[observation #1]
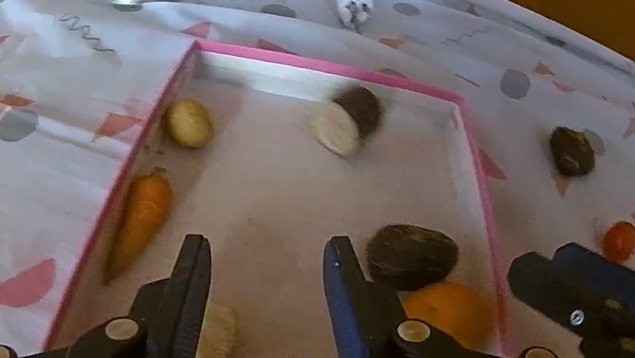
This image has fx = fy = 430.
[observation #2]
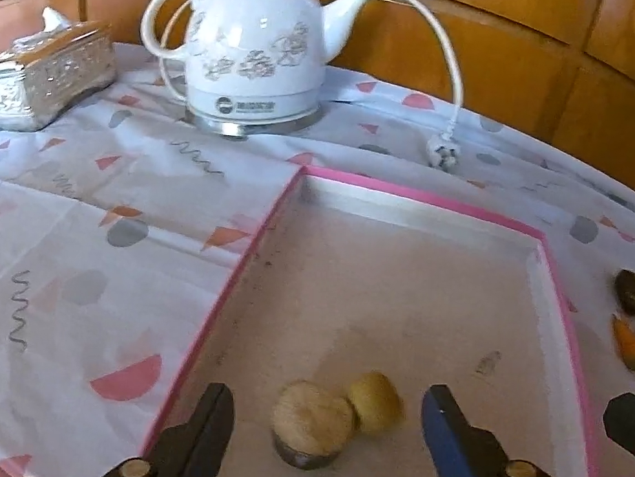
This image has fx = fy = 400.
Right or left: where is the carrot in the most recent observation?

Right

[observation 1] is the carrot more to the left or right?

Left

